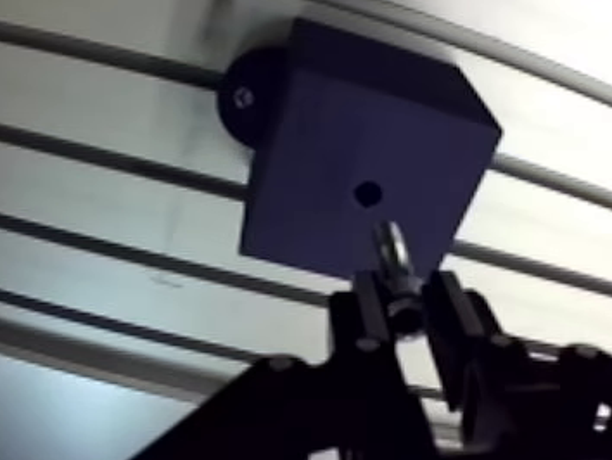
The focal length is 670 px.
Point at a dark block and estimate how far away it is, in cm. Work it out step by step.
Pixel: (377, 151)
Opposite edges: (270, 135), (472, 194)
Size in the image = √((472 − 270)² + (194 − 135)²) = 210 px
Real size ≈ 7.5 cm
Distance from the camera = focal length × real size ÷ size in the image = 670 × 7.5 ÷ 210 = 23.9 cm
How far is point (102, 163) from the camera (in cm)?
30.4
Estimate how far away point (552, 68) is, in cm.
27.9
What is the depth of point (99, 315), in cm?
35.9
